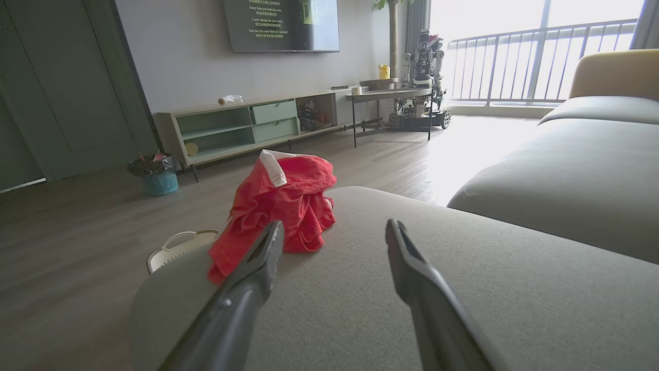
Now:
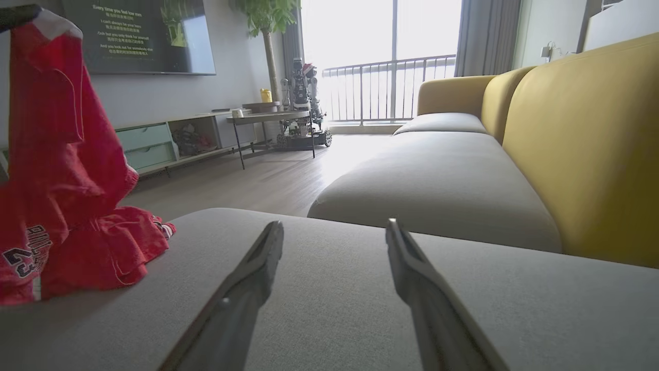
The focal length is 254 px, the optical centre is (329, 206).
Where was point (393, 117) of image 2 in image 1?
[531, 98]
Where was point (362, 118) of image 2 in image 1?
[490, 98]
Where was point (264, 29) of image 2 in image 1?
[391, 1]
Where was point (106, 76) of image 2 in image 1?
[249, 55]
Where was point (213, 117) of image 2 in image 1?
[333, 94]
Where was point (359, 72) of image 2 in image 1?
[494, 43]
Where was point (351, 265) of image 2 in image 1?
[560, 283]
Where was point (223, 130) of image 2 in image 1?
[340, 107]
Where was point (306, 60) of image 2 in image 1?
[430, 31]
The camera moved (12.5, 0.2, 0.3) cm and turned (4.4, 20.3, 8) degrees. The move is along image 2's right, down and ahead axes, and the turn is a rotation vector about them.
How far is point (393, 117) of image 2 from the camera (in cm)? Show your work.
In image 1: (531, 98)
Lens distortion: small
Without the rotation = (531, 98) rotated by (-4.4, -20.3, -8) degrees = (398, 120)
Disparity in x = 398 - 393 = 5 px, too small to triangulate
Depth by eye ≈ 378.7 cm
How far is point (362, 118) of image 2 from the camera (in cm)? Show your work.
In image 1: (490, 98)
Lens distortion: small
Without the rotation = (490, 98) rotated by (-4.4, -20.3, -8) degrees = (369, 120)
Disparity in x = 369 - 362 = 7 px, too small to triangulate
Depth by eye ≈ 397.1 cm
